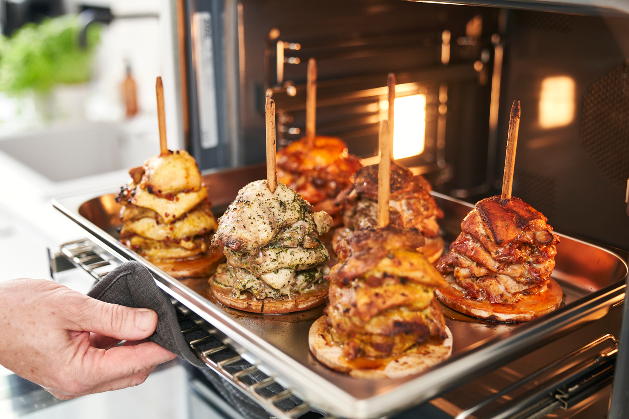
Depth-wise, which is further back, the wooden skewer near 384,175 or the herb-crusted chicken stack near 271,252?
The herb-crusted chicken stack.
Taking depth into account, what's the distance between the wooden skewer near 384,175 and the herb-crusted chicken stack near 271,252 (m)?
0.154 metres.
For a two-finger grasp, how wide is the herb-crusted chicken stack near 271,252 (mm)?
93 millimetres.
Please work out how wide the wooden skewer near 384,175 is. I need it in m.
0.008 metres.
